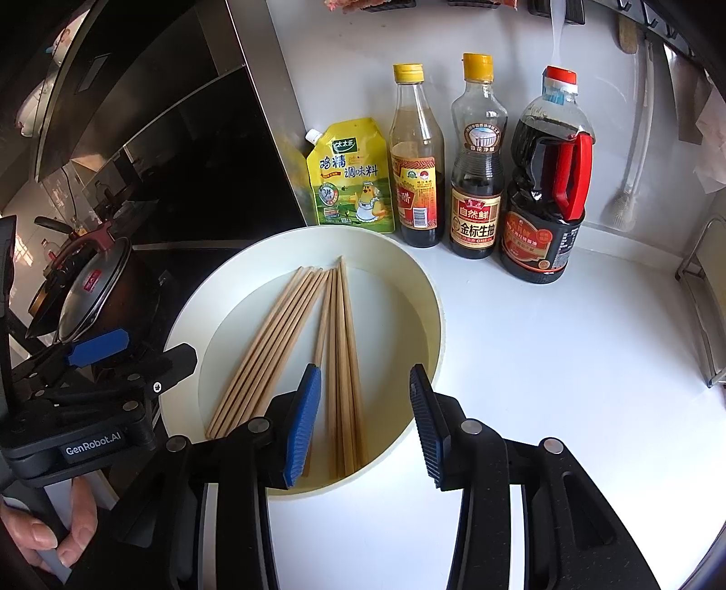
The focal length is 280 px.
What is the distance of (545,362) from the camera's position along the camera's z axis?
9.76 inches

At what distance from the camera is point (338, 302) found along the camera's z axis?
30.8 centimetres

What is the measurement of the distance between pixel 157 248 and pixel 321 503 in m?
0.725

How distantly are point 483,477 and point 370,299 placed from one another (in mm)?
262

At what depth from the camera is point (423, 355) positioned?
0.845 ft

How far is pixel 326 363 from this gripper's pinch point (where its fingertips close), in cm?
14.6

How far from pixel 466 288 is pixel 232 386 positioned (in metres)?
0.292

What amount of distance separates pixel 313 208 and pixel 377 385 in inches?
11.83

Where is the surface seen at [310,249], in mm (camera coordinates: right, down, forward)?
(-68, -74, 339)

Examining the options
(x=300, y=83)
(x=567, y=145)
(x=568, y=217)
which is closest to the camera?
(x=567, y=145)

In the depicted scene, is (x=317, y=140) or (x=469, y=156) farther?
(x=317, y=140)

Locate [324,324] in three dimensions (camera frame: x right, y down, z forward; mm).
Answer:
(-43, 16, 295)

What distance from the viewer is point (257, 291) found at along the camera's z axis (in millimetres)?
353

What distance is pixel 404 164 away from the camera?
284 mm

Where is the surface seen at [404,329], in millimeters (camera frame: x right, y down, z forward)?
(40, 20, 279)

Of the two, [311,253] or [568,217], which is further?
[311,253]

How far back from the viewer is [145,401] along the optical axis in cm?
8.6

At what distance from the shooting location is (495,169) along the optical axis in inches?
9.98

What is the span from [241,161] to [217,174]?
0.064 meters

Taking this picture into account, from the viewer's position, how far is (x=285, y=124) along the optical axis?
0.304m

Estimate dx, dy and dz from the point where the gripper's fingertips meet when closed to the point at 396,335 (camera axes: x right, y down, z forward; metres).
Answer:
(0.031, -0.010, 0.146)

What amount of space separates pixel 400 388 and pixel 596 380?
0.221 meters

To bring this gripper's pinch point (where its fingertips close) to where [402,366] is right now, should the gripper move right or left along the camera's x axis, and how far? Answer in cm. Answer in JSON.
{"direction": "right", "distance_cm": 3.4}

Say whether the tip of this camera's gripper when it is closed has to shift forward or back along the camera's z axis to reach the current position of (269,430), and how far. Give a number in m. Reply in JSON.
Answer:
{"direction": "back", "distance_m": 0.055}

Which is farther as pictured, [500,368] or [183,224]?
[183,224]

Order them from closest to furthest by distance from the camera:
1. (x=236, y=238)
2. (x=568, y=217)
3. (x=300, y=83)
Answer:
(x=568, y=217)
(x=300, y=83)
(x=236, y=238)

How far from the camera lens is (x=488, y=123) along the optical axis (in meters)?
0.209
